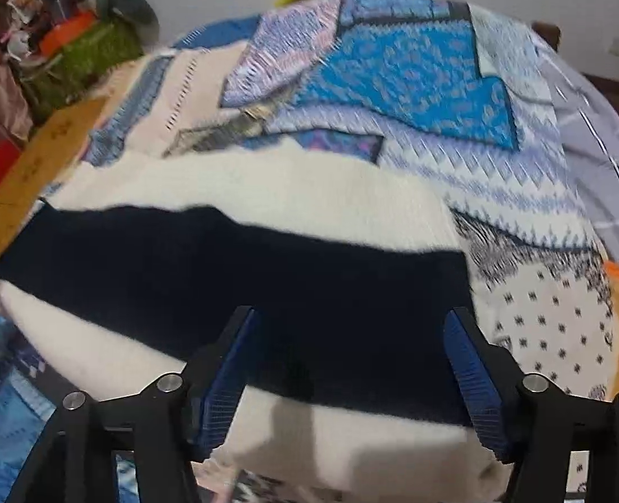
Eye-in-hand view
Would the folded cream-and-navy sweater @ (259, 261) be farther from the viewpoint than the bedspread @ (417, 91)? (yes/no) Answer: no
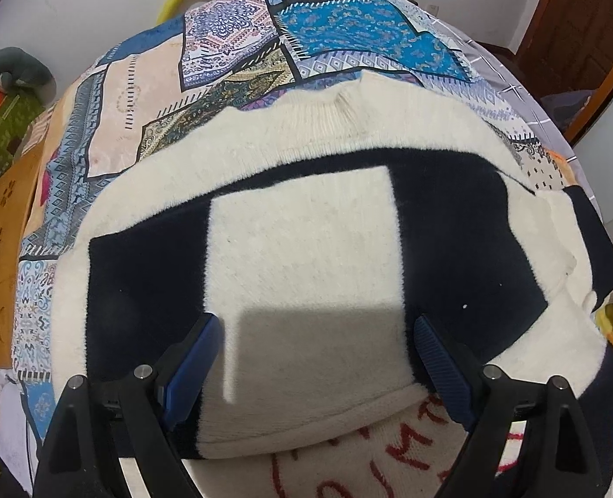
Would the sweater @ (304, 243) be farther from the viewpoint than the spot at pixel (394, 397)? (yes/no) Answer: yes
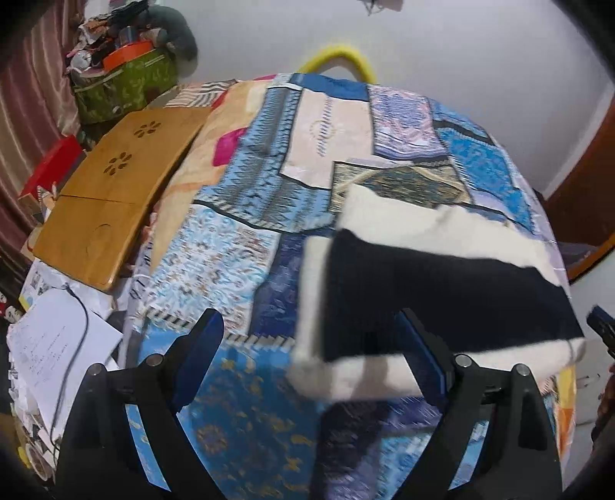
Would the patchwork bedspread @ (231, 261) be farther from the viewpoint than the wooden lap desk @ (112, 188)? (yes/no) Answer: no
